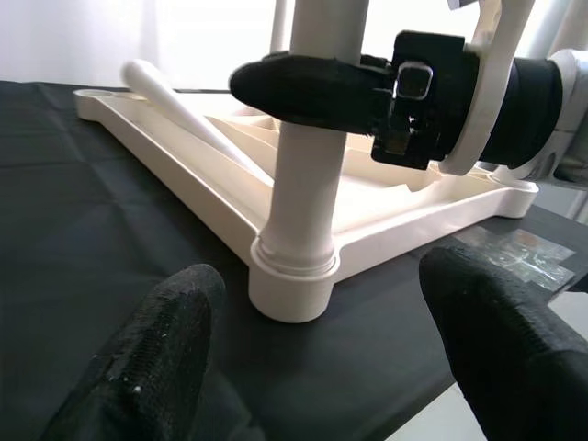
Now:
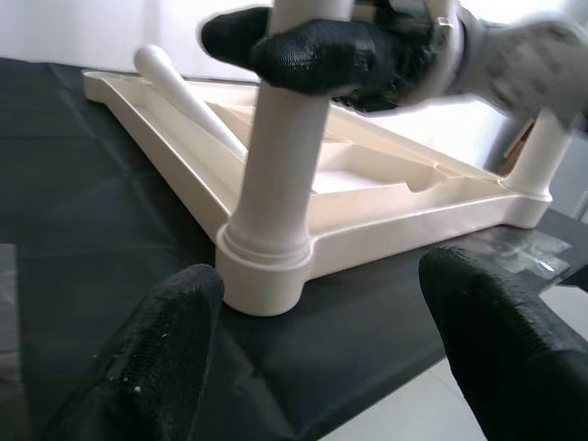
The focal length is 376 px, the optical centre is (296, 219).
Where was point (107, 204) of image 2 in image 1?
[104, 231]
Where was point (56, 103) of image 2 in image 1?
[47, 124]
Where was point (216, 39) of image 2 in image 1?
moved
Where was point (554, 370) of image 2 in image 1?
on the gripper
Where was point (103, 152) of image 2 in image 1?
[97, 175]
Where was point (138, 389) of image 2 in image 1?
on the gripper
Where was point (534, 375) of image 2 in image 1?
on the gripper
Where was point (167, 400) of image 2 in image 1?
on the gripper
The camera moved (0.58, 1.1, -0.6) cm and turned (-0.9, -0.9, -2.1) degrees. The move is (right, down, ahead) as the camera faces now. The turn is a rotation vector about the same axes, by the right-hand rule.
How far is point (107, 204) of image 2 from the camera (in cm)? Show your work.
Match in image 1: (104, 231)
Lens distortion: small
Corrected for the turn = (104, 231) rotated by (0.9, 0.9, 2.1) degrees = (111, 218)
Shift in y = 218 - 204 = 14 px
Pixels from centre = 218 - 219 = -1 px
Depth = (focal length * move down - pixels from centre * move ahead) / shift = (376 * 1.1 - (-1) * (-0.6)) / 14 = (413.6 - 0.6) / 14 = 413 / 14 = 29.5 cm
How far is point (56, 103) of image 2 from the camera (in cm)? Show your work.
Match in image 1: (47, 124)
Lens distortion: small
Corrected for the turn = (47, 124) rotated by (0.9, 0.9, 2.1) degrees = (58, 110)
Shift in y = 110 - 103 = 7 px, too small to triangulate
Depth by eye ≈ 47.3 cm
